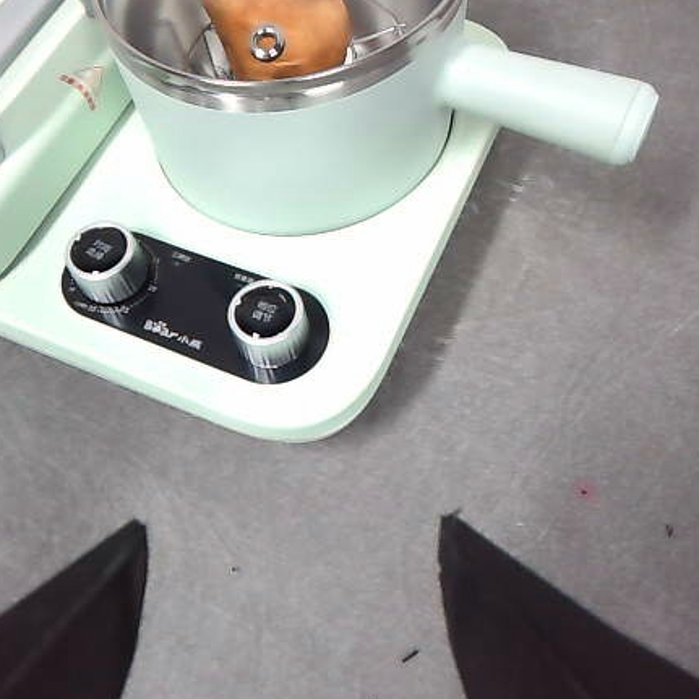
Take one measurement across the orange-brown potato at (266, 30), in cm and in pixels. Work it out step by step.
Physical size: about 5.9 cm
Opposite edges: (216, 30), (352, 30)
Size in the image = 352 - 216 = 136 px
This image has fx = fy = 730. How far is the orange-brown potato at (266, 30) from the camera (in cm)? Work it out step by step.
Depth = focal length * physical size / size in the image = 730 * 5.9 / 136 = 31.7 cm
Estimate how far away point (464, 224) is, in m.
0.406
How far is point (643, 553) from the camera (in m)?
0.317
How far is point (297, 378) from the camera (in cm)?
31.3
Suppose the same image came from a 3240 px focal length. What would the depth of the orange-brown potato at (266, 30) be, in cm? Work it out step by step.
Depth = focal length * physical size / size in the image = 3240 * 5.9 / 136 = 140.6 cm
